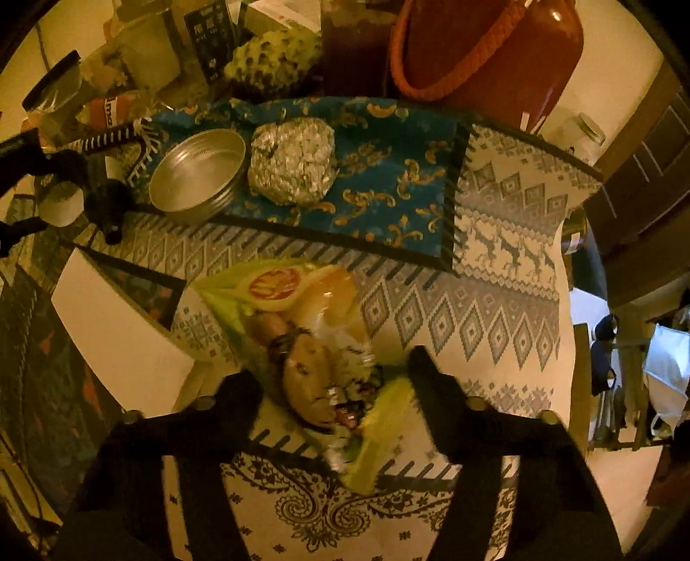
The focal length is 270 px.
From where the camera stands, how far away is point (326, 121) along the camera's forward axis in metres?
0.131

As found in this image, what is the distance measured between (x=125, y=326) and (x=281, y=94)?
0.606 feet

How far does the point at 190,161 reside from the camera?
0.145 meters

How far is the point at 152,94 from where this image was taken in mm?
147

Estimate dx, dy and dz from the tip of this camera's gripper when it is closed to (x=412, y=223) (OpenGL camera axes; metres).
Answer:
(0.039, 0.070, -0.006)

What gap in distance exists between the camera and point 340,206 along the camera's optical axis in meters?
0.138

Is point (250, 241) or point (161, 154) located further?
point (161, 154)

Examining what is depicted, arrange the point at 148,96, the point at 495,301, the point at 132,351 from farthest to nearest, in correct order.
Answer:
the point at 148,96 → the point at 495,301 → the point at 132,351

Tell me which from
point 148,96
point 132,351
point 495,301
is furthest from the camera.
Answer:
point 148,96

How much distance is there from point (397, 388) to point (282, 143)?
0.126m

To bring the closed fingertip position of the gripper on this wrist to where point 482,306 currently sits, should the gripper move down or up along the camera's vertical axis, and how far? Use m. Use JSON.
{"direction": "up", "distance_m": 0.026}

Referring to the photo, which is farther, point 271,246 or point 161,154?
point 161,154

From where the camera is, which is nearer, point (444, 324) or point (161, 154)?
point (444, 324)

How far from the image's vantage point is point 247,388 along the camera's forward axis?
9.0 centimetres

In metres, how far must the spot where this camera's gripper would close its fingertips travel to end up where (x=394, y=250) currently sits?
0.061

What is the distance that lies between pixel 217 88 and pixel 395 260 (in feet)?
0.728

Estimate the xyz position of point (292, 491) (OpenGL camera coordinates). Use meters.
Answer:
(-0.020, -0.091, -0.090)

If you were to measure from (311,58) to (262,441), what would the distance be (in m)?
0.246

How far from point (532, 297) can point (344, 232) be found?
114 millimetres

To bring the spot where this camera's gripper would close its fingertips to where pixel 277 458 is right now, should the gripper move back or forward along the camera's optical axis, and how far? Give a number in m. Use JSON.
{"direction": "back", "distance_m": 0.033}

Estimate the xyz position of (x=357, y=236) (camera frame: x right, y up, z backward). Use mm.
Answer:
(10, 25, -133)

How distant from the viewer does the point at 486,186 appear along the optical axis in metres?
0.128

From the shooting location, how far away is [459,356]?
0.113 meters

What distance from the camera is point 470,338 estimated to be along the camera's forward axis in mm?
116

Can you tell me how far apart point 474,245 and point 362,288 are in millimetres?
69

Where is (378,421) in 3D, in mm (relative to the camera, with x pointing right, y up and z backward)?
(17, -55, -96)

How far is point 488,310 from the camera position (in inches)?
4.74
